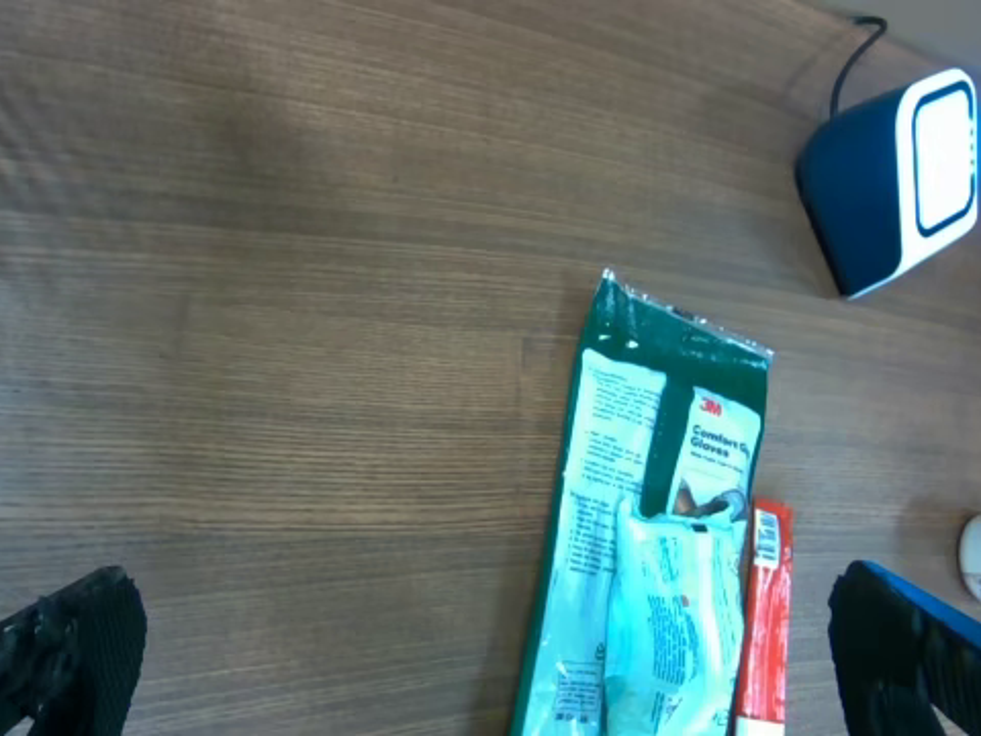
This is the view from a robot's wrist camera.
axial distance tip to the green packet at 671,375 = 26.2 cm
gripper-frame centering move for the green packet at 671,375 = Right by 10.2 cm, down by 9.4 cm
